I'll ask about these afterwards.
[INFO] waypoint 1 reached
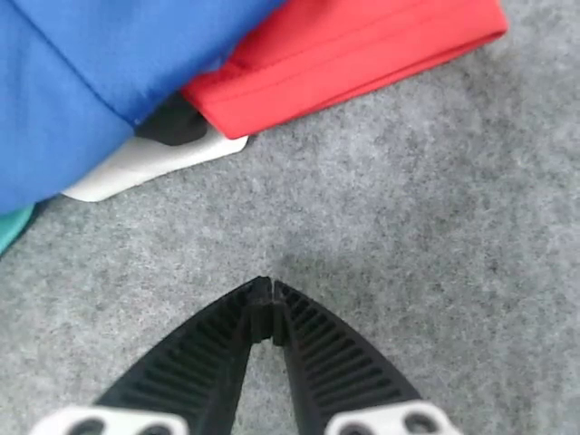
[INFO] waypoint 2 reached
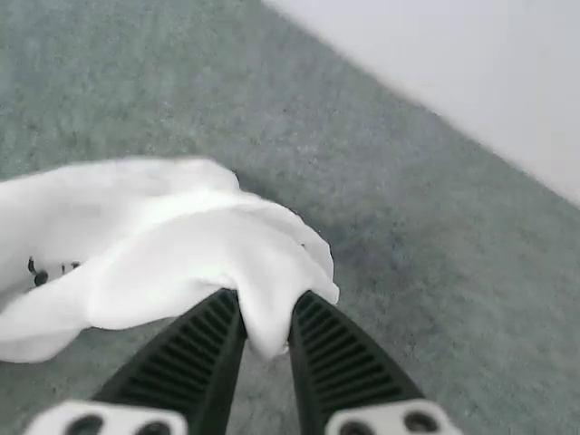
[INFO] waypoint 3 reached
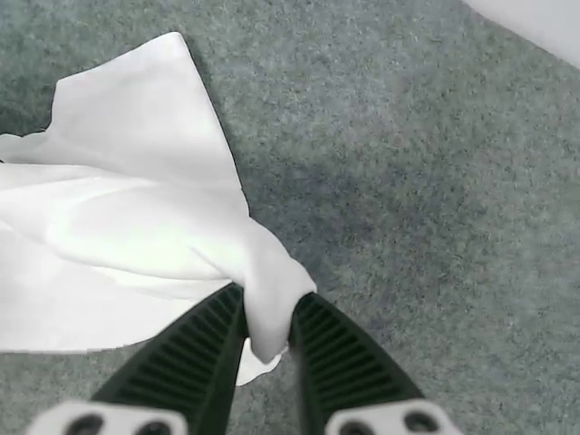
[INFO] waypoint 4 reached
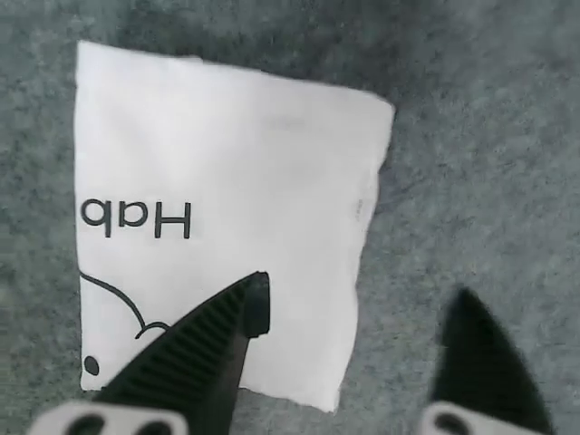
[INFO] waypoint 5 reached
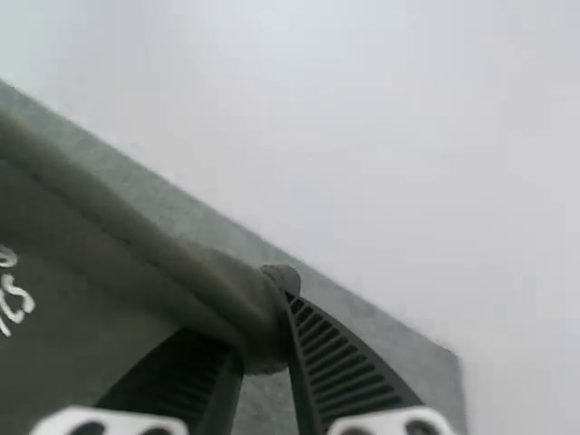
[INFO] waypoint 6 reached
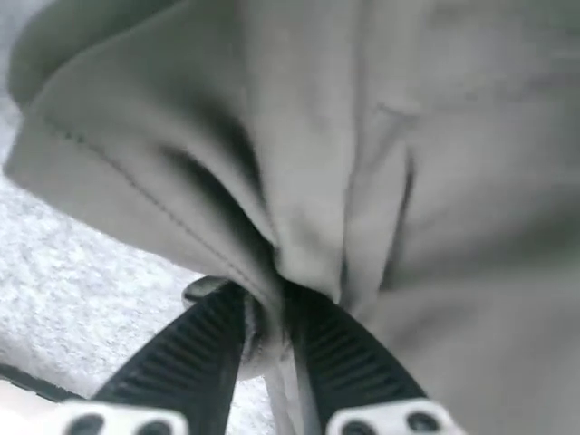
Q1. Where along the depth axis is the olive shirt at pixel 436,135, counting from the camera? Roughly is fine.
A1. about 11 centimeters

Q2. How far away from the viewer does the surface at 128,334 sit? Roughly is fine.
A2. about 18 centimeters

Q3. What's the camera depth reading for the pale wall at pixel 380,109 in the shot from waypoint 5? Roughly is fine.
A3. about 42 centimeters

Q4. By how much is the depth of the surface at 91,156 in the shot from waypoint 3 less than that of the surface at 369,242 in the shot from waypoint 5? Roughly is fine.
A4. 30 centimeters

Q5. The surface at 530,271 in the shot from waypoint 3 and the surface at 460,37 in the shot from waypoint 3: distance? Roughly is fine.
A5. about 19 centimeters

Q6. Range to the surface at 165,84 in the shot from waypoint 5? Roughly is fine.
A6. about 48 centimeters

